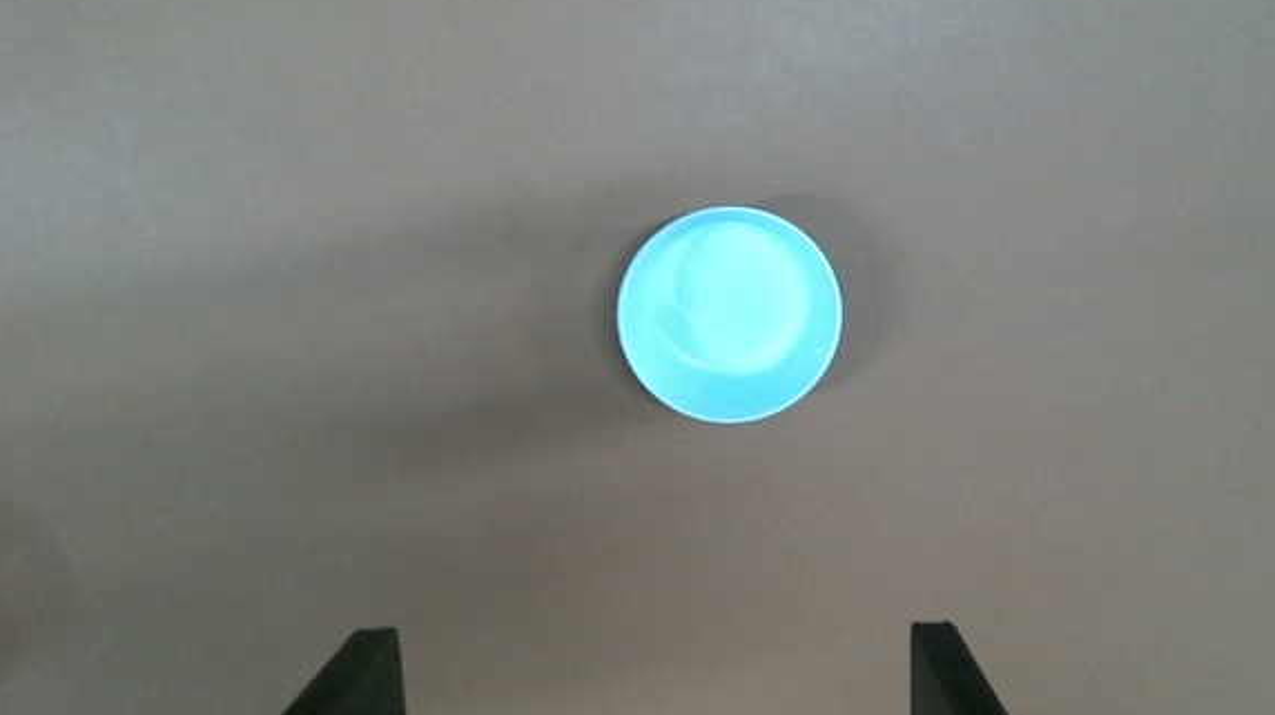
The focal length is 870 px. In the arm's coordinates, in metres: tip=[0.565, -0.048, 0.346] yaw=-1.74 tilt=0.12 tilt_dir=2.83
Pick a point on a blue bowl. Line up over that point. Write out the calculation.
Blue bowl: at (732, 301)
Going straight down, the gripper lands at: (700, 288)
Error right in the picture ~ 0.019 m
Error up in the picture ~ -0.008 m
Picture right, in the arm's axes = (cos(yaw), sin(yaw)) = (cos(-1.74), sin(-1.74)) = (-0.168, -0.986)
Picture up, in the arm's axes = (-sin(yaw), cos(yaw)) = (0.986, -0.168)
Move = error right * picture right + error up * picture up = 0.019 * (-0.168, -0.986) + (-0.008) * (0.986, -0.168) = (-0.011, -0.017) m
Goal = tip + move = (0.565, -0.048) + (-0.011, -0.017) = (0.554, -0.065) m
Distance to move = sqrt((-0.011)**2 + (-0.017)**2) = 0.02025 m
Lined up to begin with (within 0.02 m)? 0.02025 >= 0.02, so no
